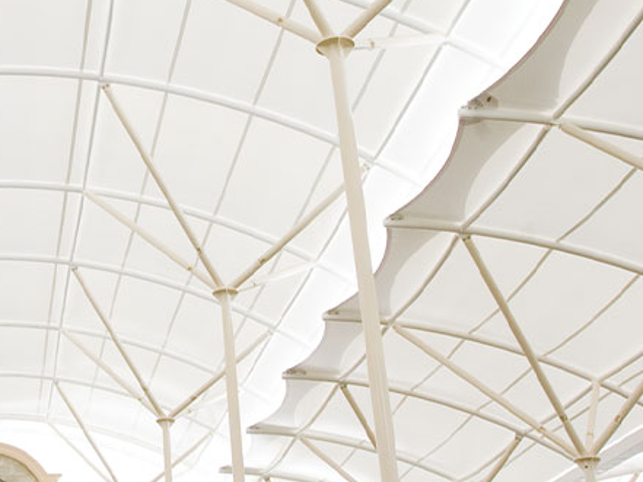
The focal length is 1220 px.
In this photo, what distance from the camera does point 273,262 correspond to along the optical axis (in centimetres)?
2583

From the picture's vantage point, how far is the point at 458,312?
24.9 meters

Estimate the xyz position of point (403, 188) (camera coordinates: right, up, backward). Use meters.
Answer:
(1.16, 0.82, -21.10)

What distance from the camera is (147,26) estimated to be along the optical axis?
19790 mm

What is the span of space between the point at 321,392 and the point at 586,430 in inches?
227

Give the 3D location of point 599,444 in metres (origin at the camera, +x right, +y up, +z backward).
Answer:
(4.50, -3.55, -22.40)

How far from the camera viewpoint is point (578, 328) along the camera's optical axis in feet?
82.7

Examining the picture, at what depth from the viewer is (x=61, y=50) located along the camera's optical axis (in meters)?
20.5

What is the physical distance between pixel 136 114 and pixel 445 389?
450 inches

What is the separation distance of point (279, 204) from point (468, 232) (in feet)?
18.4

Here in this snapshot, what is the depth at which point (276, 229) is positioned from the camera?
24.4 m

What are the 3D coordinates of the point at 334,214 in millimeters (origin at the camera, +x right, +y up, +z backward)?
(84, 460, -23580)

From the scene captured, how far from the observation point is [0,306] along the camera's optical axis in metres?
30.6

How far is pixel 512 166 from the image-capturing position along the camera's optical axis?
18567 mm

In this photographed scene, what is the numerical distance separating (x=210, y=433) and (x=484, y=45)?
18882 mm

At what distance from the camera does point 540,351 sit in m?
26.5
